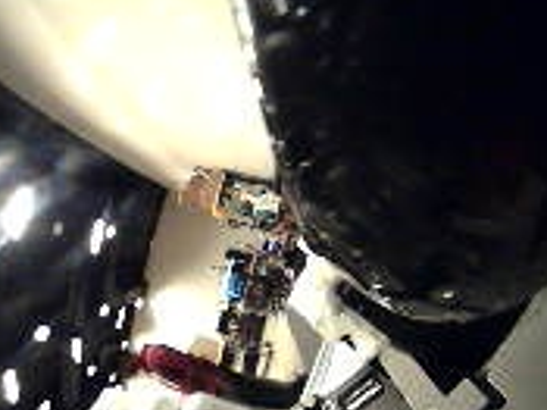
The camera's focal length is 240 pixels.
| sensor-to-surface at [270, 295] distance | 4.86 m |
| the surface at [64, 226]/the surface at [154, 230] farther from lens | the surface at [154, 230] |
| depth at the surface at [223, 323] | 5.13 m |
| distance camera to the surface at [64, 298] | 3.17 m |
